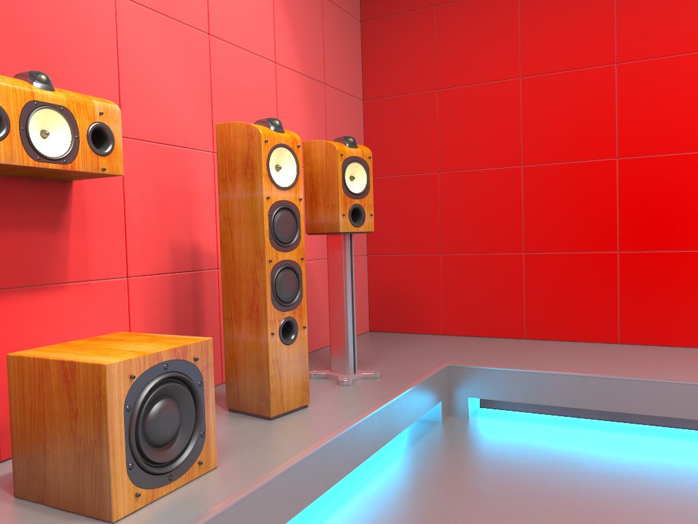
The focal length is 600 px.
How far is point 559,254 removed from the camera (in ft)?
11.1

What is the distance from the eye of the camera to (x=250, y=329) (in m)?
2.11

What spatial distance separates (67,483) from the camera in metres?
1.41

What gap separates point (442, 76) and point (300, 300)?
2065 millimetres

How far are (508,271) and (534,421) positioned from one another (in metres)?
1.01

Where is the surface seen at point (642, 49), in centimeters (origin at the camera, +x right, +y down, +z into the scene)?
(153, -111, 316)

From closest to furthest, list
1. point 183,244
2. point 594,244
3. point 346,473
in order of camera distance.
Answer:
point 346,473
point 183,244
point 594,244

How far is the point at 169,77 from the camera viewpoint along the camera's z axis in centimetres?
236

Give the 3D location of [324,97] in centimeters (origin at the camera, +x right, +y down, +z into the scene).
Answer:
(-14, -94, 345)

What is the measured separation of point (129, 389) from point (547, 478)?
150 centimetres

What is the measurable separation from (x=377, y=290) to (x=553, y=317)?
1096 mm

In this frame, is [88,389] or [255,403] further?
[255,403]

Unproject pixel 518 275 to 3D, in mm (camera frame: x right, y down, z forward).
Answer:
(982, 77, 3505)

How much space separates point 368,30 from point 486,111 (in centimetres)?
96

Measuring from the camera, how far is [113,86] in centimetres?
212

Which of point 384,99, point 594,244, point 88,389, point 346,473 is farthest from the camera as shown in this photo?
point 384,99

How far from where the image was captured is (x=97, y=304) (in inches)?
80.8

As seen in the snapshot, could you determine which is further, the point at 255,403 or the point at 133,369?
the point at 255,403

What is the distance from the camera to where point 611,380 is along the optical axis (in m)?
2.56

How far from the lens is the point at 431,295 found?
375cm

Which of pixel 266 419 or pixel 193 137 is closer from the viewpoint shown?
pixel 266 419

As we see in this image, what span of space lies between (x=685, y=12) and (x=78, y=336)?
3.18 metres

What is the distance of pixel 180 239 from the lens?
2408 mm
